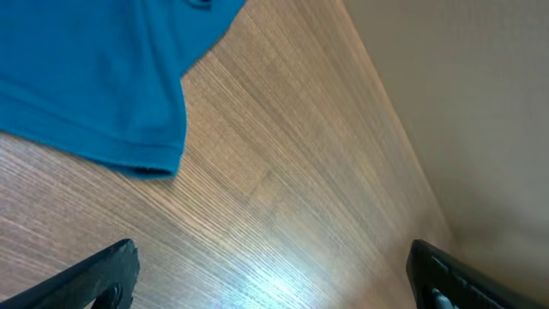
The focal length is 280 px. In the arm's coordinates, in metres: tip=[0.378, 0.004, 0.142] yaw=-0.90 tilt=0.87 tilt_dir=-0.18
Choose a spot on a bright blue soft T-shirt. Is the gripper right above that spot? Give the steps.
Bright blue soft T-shirt: at (98, 55)
Going straight down, the gripper lands at: (136, 209)
Offset right in the picture ≈ -0.034 m
Offset up in the picture ≈ 0.106 m
Picture right, in the arm's axes = (cos(yaw), sin(yaw)) = (cos(-0.90), sin(-0.90)) = (0.622, -0.783)
Picture up, in the arm's axes = (-sin(yaw), cos(yaw)) = (0.783, 0.622)
Move = offset right · picture right + offset up · picture up = -0.034 · (0.622, -0.783) + 0.106 · (0.783, 0.622) = (0.062, 0.093) m
Target = tip + move = (0.378, 0.004) + (0.062, 0.093) = (0.440, 0.097) m
Distance to move = √(0.062² + 0.093²) = 0.112 m
Lined up (within 0.02 m)? 0.112 ≥ 0.02, so no
